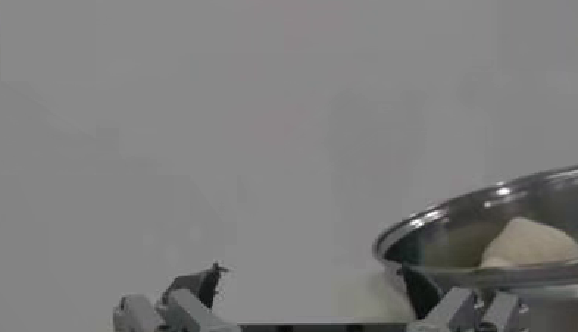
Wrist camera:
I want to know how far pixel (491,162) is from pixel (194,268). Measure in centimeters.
My estimate is 41.0 cm.
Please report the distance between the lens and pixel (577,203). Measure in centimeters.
Its depth is about 42.0 cm.
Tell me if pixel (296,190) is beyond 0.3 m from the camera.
Yes
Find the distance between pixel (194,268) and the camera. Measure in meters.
0.616 m, roughly.
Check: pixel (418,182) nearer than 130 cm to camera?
Yes
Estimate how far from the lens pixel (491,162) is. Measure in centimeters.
It's 63.5 cm away.
